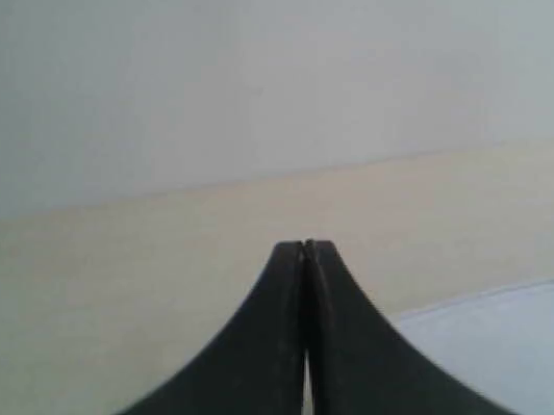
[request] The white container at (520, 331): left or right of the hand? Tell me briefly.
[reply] Looks like right.
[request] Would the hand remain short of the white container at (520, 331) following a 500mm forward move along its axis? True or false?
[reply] false
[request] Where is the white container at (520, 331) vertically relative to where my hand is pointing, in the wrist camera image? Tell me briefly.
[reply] Approximately 220mm down.
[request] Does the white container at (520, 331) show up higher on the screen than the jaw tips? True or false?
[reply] False.
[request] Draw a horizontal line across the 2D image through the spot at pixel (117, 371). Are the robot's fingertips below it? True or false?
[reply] False.
